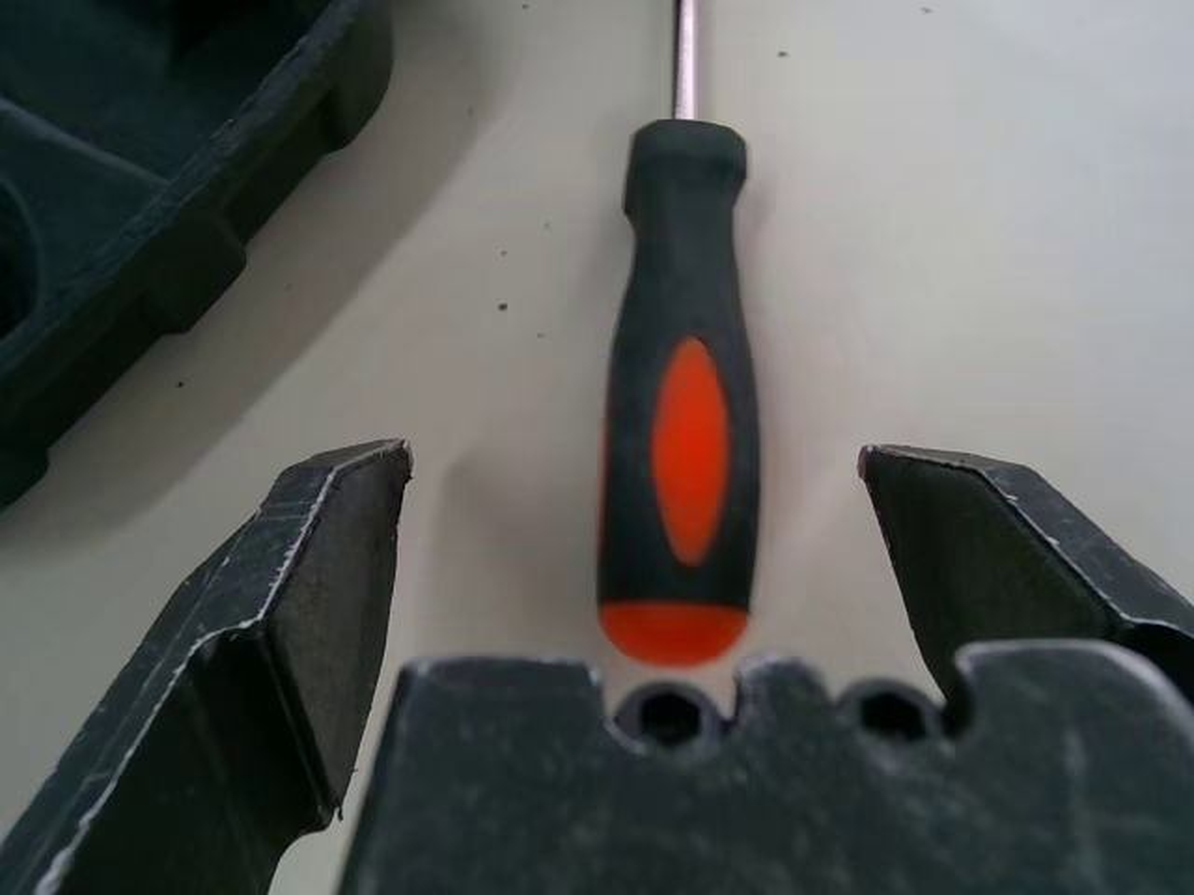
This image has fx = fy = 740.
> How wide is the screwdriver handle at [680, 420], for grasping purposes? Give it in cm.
2.3 cm
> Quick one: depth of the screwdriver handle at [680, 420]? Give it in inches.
4.5 in
